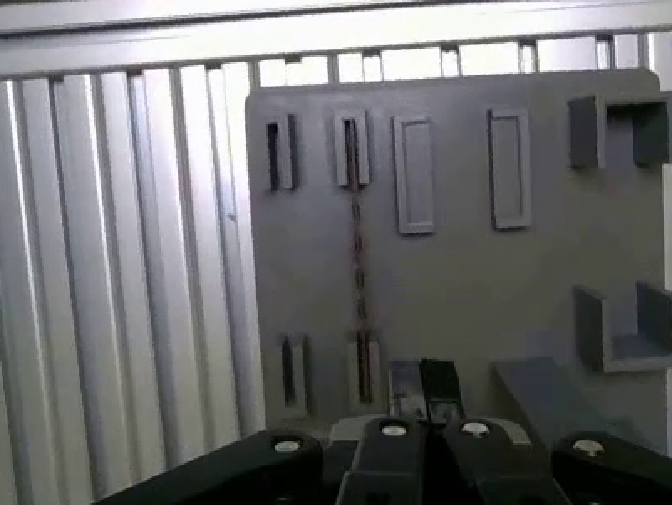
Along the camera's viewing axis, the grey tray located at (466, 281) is 13.1 inches out.
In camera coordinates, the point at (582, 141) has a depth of 11.9 inches.
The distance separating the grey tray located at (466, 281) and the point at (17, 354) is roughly 9.2 inches.
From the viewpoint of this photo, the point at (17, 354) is 13.9 inches away.
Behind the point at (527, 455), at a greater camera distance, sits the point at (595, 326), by 7.7 inches.
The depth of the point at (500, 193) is 12.6 inches.
